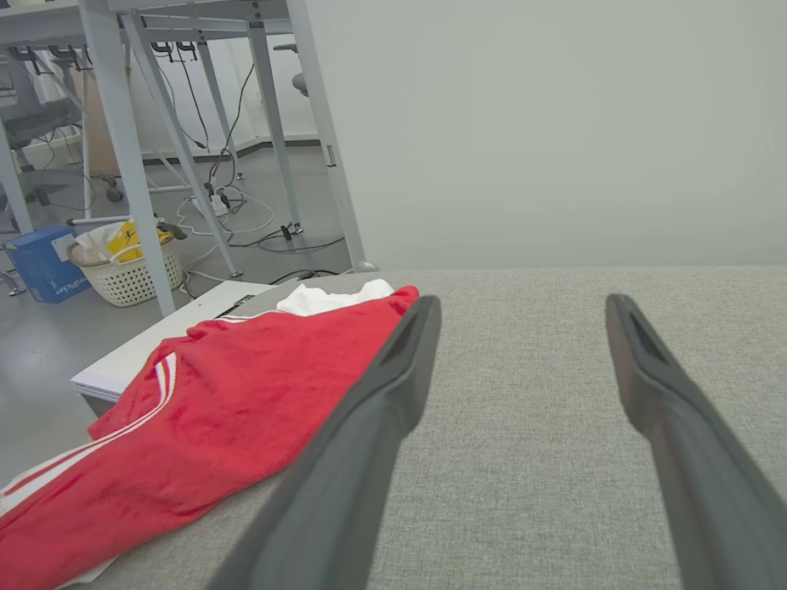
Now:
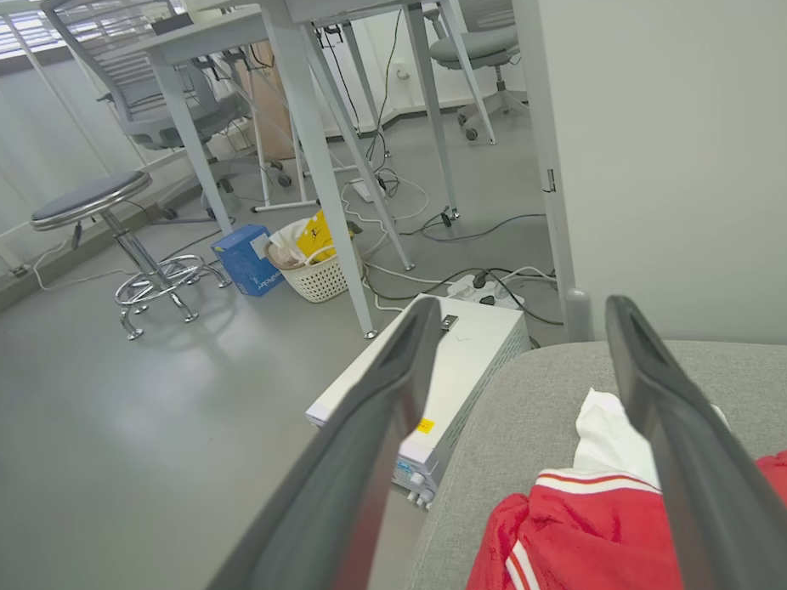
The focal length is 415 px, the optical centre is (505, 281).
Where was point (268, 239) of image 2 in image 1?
[74, 239]
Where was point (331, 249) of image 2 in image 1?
[137, 248]
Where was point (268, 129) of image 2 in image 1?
[101, 141]
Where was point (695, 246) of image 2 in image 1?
[451, 218]
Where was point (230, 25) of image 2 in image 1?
[52, 14]
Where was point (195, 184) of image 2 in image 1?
out of view
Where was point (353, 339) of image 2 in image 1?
hidden
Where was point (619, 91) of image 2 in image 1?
[373, 82]
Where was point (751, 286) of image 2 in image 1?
[499, 253]
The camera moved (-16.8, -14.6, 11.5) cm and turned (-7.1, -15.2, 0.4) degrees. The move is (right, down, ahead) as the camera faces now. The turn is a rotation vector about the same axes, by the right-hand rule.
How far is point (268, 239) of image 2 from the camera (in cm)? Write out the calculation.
Match in image 1: (74, 239)
Lens distortion: too large to triangulate
Estimated depth: about 137.7 cm
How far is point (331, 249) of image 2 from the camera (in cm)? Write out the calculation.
Match in image 1: (137, 248)
Lens distortion: too large to triangulate
Estimated depth: about 127.0 cm
